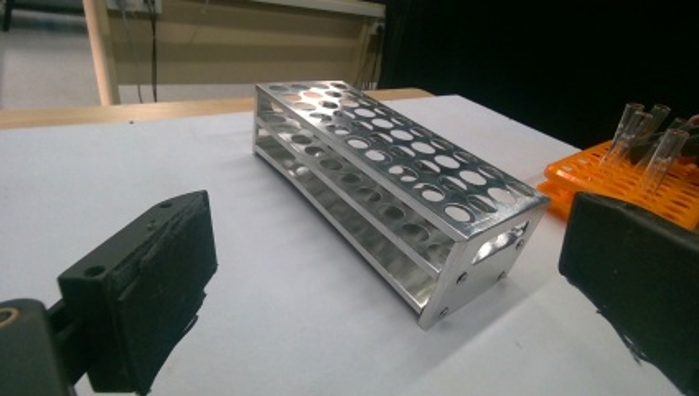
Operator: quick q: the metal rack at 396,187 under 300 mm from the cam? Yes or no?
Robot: yes
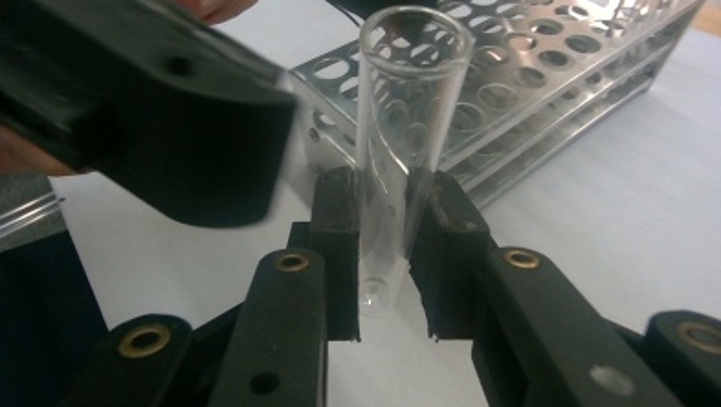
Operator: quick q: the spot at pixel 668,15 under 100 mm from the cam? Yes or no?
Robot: no
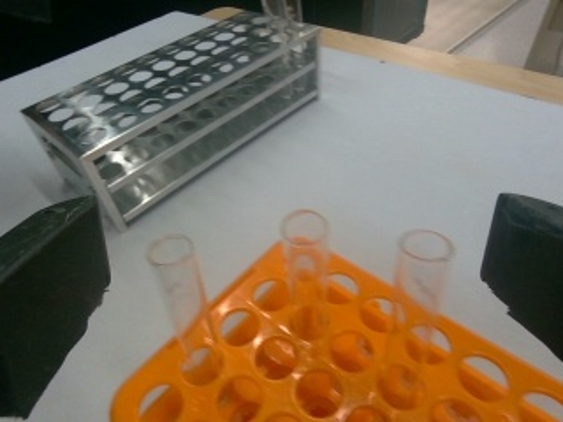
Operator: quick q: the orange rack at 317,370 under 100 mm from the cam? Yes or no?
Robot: no
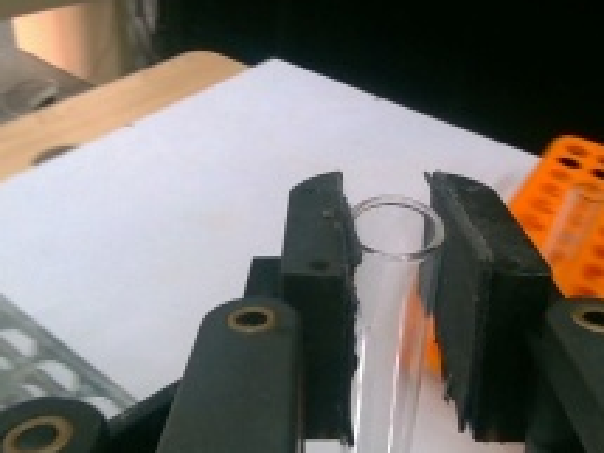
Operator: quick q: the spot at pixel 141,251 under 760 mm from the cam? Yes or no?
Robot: yes
